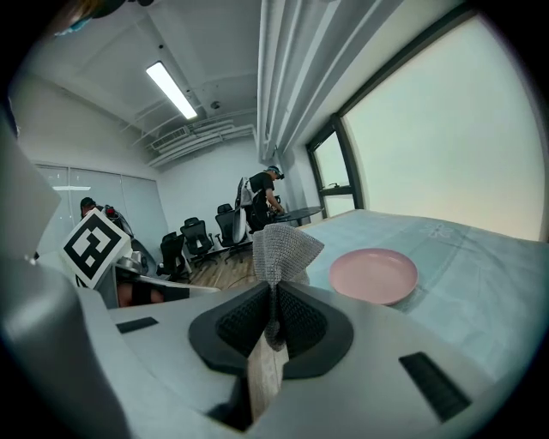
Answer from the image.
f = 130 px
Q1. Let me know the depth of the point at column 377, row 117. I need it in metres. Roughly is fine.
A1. 0.8 metres

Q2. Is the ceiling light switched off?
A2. No, it's lit.

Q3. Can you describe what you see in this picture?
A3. Your gripper is holding a grey cloth near a pink plate on a pale blue covered surface, in a room with office chairs, a large window and people in the background.

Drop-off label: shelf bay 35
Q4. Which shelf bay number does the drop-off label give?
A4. Bay 35.

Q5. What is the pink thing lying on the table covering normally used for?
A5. It's a plate, normally used for serving or holding food.

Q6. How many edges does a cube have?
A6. A cube has twelve edges.

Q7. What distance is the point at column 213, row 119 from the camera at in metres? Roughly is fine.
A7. 2.3 metres

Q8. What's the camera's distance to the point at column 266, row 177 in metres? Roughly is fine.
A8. 1.6 metres

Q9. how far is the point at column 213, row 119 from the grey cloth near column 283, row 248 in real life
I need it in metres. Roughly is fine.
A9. 3.4 metres

